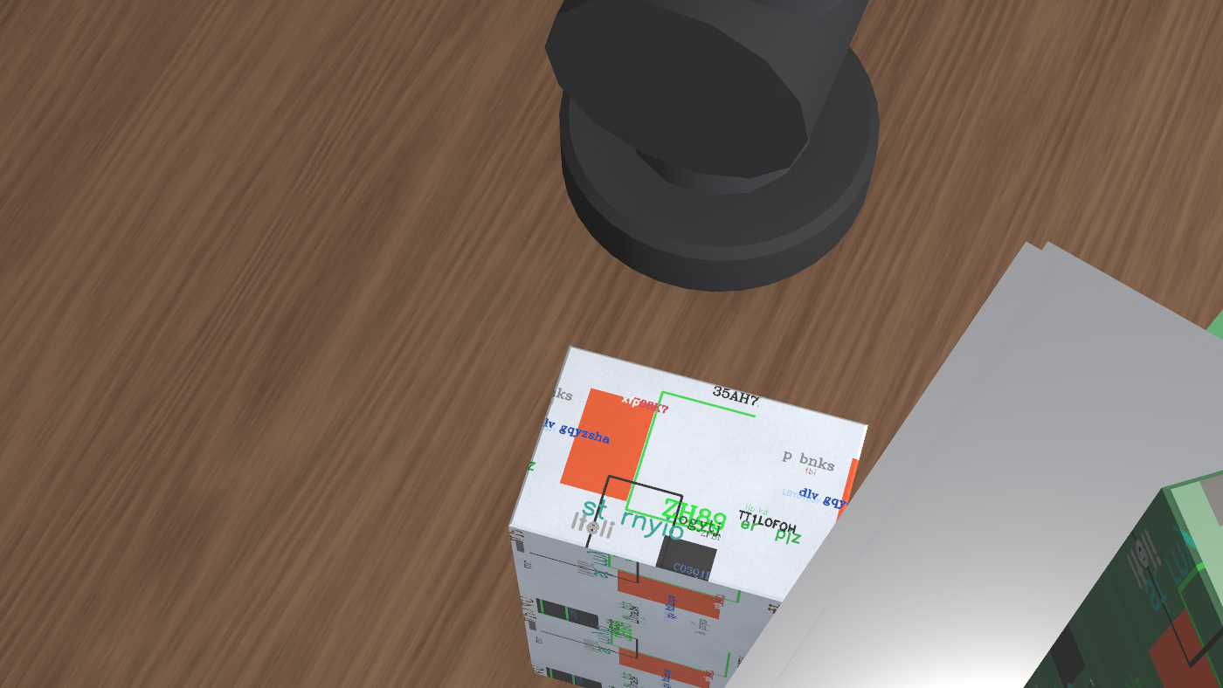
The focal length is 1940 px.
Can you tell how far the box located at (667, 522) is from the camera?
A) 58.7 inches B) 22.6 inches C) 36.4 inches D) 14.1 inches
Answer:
B
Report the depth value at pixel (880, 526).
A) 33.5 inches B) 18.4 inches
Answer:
B
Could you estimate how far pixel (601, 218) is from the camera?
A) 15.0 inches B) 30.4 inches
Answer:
B
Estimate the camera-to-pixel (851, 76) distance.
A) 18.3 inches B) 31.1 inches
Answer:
B
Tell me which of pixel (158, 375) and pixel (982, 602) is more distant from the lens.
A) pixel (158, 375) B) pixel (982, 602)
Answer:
A
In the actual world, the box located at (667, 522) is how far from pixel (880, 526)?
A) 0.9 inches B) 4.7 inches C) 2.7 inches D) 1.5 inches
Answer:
B
